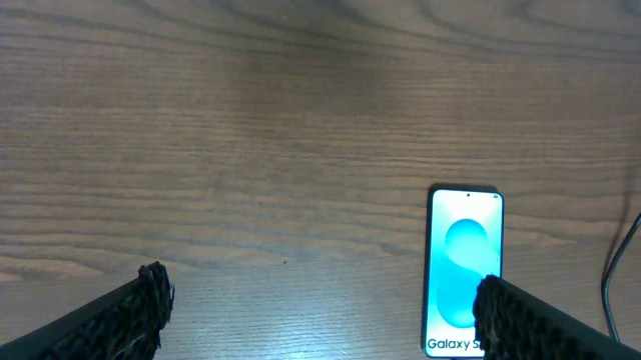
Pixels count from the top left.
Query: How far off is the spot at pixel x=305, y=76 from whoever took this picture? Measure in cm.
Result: approx. 30.4 cm
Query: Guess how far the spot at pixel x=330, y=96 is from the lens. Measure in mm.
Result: approx. 306 mm
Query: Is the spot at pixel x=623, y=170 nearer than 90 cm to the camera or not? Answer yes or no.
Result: yes
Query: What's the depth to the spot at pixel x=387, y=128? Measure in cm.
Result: approx. 31.2 cm
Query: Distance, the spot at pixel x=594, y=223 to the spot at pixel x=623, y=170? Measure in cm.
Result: approx. 6.8 cm
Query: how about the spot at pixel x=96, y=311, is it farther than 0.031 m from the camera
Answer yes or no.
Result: yes
